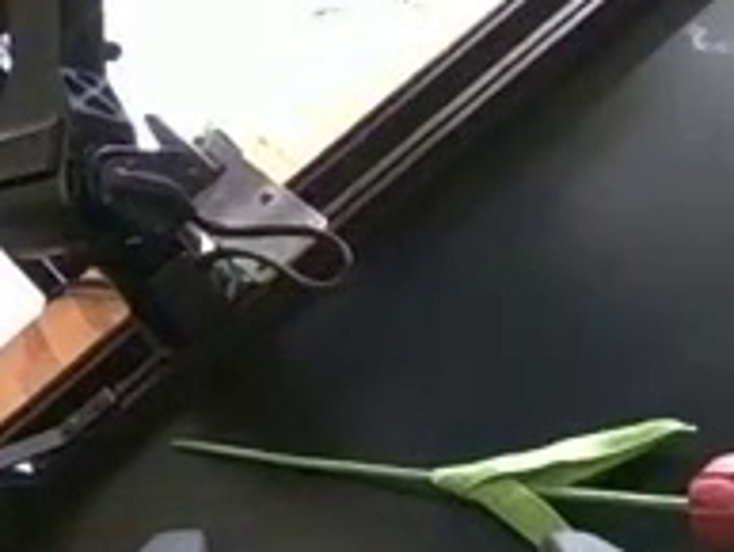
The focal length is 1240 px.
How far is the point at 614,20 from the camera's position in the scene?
712 mm

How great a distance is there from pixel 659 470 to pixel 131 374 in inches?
12.43

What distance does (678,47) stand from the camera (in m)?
0.675

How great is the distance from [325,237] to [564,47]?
0.564 feet

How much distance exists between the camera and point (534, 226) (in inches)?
24.75

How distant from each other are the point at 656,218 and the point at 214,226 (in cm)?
24.2

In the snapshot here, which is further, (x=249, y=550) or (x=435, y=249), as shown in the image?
(x=435, y=249)

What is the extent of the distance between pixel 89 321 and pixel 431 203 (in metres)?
0.229

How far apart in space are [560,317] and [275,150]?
0.274 metres

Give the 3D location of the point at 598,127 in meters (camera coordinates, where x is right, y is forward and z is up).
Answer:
(0.119, 0.659, 0.076)

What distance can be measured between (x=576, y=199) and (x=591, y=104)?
0.075 meters

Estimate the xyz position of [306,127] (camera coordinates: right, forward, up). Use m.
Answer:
(-0.039, 0.783, 0.092)

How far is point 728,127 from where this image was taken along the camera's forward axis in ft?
2.000

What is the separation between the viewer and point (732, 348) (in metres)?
0.509

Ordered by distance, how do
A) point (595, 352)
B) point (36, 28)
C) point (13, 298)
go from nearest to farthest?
1. point (595, 352)
2. point (36, 28)
3. point (13, 298)

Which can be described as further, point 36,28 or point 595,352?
point 36,28

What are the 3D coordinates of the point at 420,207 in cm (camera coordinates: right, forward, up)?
(2.8, 68.6, 3.6)

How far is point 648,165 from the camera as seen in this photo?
2.031ft

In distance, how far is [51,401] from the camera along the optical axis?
69.9cm

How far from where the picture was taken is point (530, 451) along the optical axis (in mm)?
508

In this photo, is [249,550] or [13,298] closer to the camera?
[249,550]

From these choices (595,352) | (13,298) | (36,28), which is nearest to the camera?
(595,352)

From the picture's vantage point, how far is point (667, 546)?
0.455 m
